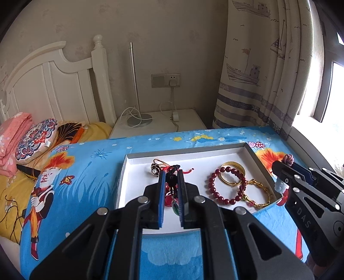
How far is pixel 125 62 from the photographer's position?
0.653 meters

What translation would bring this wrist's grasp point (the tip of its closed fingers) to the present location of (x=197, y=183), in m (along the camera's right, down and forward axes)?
(0.050, 0.046, 0.114)

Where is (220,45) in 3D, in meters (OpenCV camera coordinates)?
(0.314, -0.608, 0.634)

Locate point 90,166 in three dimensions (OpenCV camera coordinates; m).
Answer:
(-0.195, 0.059, 0.274)

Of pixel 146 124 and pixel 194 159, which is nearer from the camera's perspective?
pixel 194 159

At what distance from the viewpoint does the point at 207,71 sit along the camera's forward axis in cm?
74.1

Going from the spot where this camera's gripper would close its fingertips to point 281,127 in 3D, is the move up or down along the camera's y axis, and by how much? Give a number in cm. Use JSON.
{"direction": "up", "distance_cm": 8.6}

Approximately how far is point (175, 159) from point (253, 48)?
0.573 metres

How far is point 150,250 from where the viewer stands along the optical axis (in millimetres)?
145

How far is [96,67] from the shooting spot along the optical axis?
573 mm

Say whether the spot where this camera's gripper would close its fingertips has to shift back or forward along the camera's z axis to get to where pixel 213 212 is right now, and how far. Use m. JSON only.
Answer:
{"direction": "back", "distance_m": 0.070}

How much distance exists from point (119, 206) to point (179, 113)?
0.708 meters

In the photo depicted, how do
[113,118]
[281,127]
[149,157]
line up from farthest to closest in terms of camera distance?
[113,118]
[281,127]
[149,157]

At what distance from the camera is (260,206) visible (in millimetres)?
181

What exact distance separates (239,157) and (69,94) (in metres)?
0.970

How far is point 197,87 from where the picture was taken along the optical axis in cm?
79.4

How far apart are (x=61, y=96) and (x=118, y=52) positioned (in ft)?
1.597

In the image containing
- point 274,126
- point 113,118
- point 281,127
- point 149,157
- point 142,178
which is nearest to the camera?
point 142,178

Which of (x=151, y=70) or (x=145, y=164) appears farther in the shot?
(x=151, y=70)

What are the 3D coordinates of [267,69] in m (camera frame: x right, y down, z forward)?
(0.403, -0.300, 0.386)

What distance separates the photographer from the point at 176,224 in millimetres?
181

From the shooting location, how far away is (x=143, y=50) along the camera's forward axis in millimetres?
626

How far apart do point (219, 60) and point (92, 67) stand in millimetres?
778

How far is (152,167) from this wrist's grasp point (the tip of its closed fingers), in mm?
132

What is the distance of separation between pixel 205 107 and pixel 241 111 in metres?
0.359

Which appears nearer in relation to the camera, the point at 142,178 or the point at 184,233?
the point at 184,233

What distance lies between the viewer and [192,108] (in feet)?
2.881
